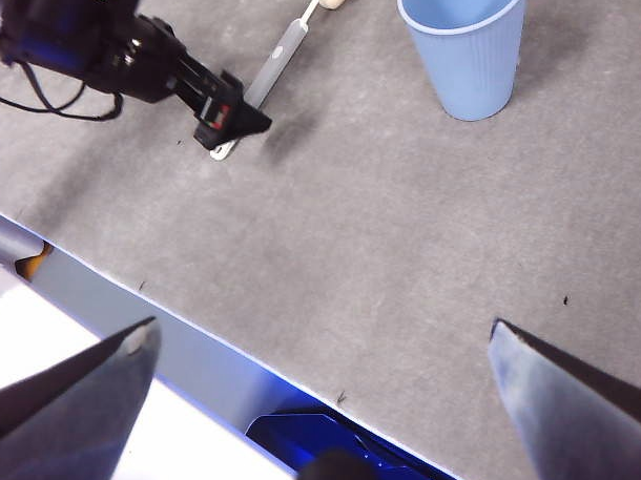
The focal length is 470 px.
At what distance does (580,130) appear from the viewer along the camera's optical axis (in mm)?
346

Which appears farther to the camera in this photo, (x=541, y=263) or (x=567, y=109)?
(x=567, y=109)

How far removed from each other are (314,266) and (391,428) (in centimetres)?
13.5

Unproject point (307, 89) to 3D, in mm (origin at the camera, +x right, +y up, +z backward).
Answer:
(-13, 148, -465)

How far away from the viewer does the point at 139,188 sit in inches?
19.57

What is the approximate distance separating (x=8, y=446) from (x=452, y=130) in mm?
374

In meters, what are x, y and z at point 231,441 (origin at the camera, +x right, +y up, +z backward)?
(-0.065, -0.147, -0.348)

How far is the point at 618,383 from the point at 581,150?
1.013 feet

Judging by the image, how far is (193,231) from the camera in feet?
1.46

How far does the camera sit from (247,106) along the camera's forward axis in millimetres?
393

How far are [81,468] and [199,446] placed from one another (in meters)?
0.30

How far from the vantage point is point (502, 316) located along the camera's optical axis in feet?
1.03

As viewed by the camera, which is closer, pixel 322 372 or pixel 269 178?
pixel 322 372

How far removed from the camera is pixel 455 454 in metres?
0.29

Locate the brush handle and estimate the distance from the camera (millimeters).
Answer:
(283,53), 492 millimeters

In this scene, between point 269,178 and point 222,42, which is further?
point 222,42

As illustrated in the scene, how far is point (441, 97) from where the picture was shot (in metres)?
0.37

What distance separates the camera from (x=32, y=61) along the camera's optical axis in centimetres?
29.5

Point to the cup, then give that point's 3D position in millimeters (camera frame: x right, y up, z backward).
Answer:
[467, 50], at (93, 120, -301)
